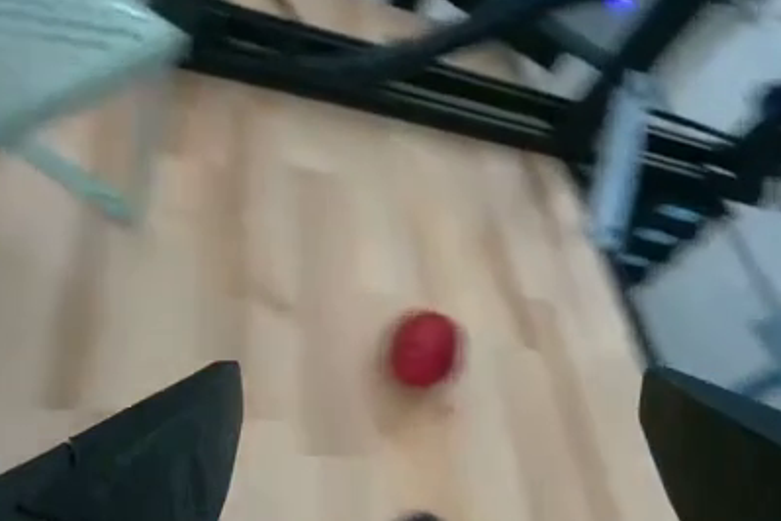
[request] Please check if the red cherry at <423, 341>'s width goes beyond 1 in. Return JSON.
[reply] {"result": true}
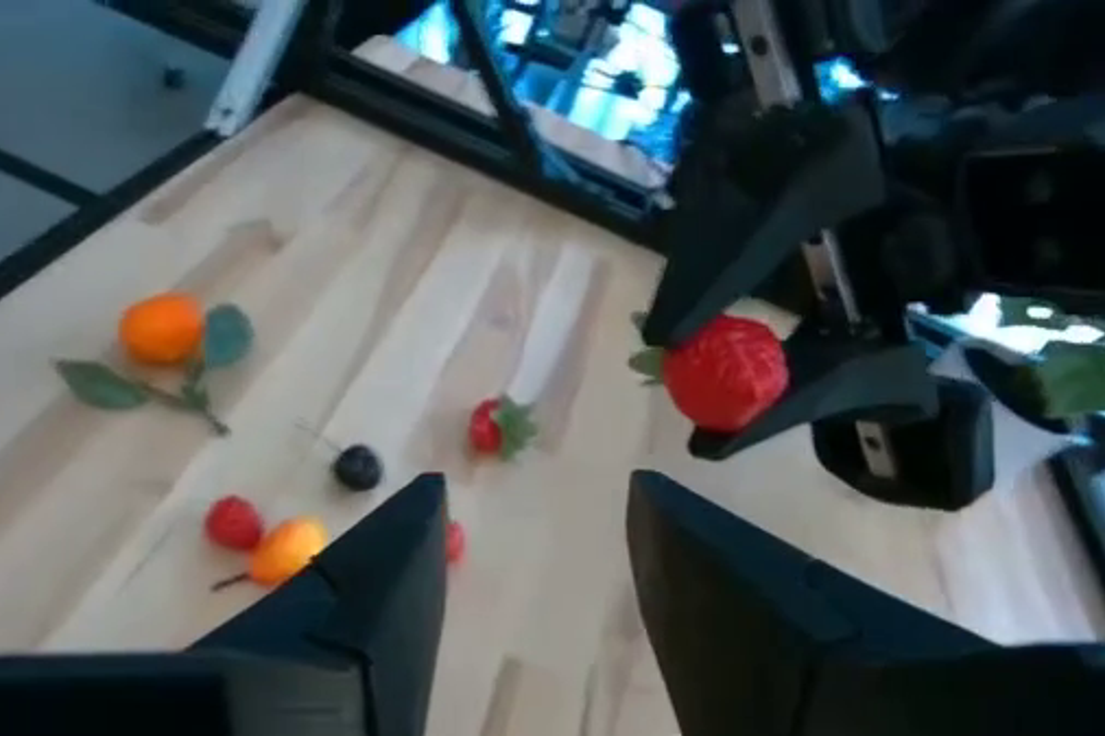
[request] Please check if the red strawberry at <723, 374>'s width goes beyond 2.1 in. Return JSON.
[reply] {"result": false}
